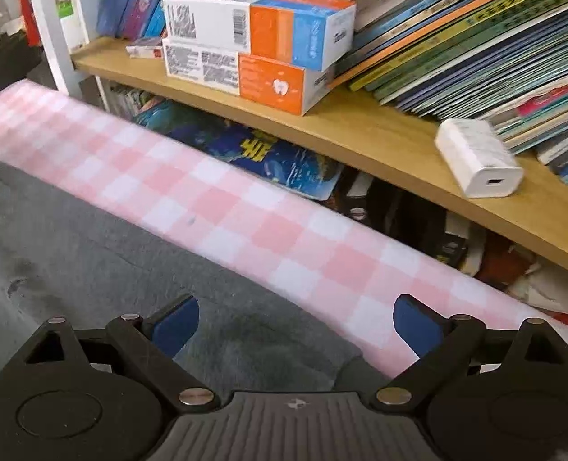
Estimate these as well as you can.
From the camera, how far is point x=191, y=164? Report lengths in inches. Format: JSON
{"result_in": 10.2}
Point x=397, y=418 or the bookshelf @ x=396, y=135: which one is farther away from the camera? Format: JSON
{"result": "bookshelf @ x=396, y=135"}
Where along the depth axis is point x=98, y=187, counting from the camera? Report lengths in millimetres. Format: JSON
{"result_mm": 245}
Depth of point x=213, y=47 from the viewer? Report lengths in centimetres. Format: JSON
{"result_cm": 22.6}
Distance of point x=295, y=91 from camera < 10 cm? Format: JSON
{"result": false}
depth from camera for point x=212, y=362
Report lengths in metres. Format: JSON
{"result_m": 0.157}
